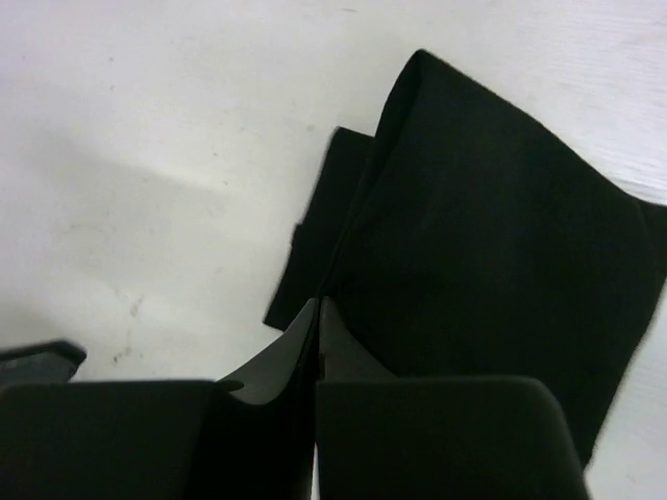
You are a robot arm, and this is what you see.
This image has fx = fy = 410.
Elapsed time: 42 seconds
<question>What's the distance to the point at [559, 384] from the camera position? (Unit: centimeters)</question>
<answer>24.3cm</answer>
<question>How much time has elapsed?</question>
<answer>42 seconds</answer>
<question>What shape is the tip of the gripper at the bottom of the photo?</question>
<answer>It narrows to a point.</answer>
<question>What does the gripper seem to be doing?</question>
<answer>Handling or folding a dark cloth</answer>
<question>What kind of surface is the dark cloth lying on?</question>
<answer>It is lying on a pale, whitish surface with some faint marks.</answer>
